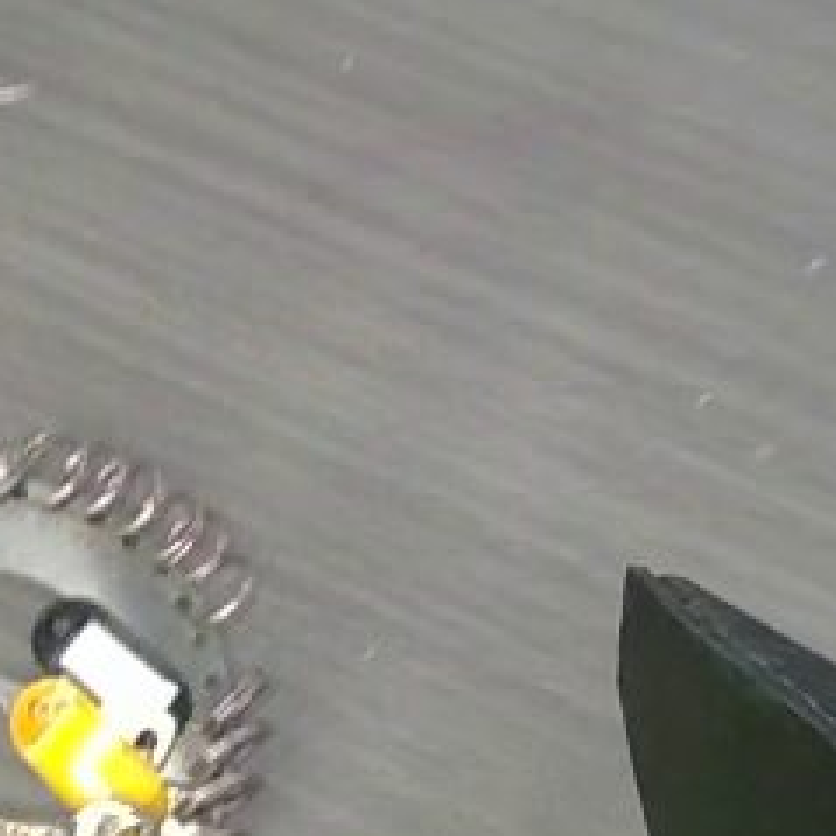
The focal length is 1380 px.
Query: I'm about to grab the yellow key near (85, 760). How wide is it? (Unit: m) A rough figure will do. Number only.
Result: 0.02
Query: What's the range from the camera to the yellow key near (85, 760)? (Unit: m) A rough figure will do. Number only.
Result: 0.34
